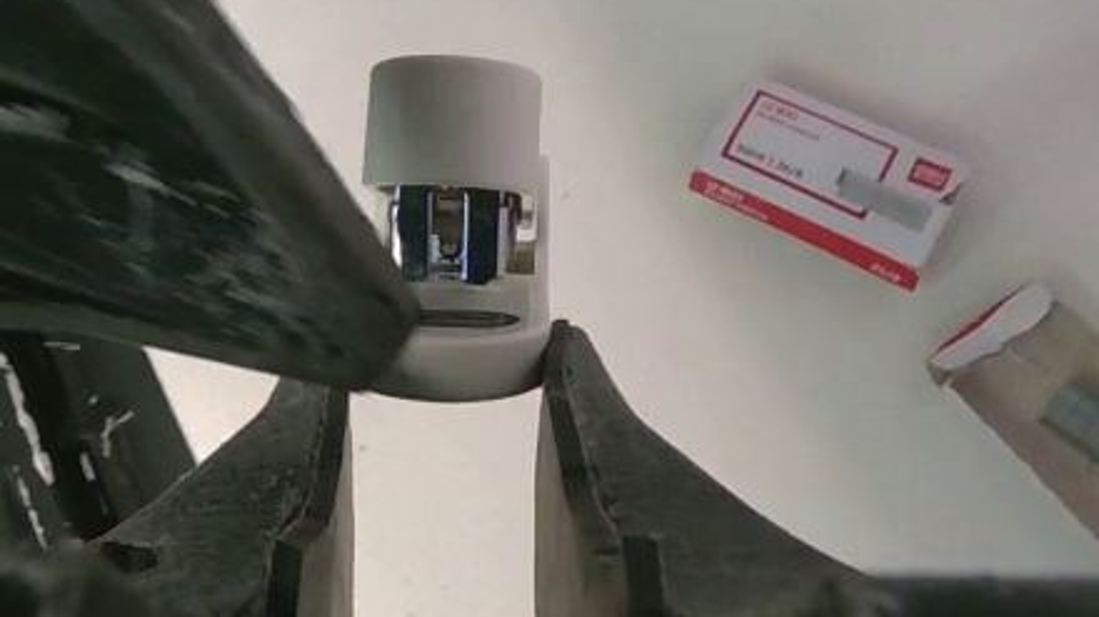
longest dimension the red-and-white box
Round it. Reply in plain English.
It measures roughly 7 centimeters.

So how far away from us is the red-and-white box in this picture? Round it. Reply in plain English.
Approximately 30 centimeters.

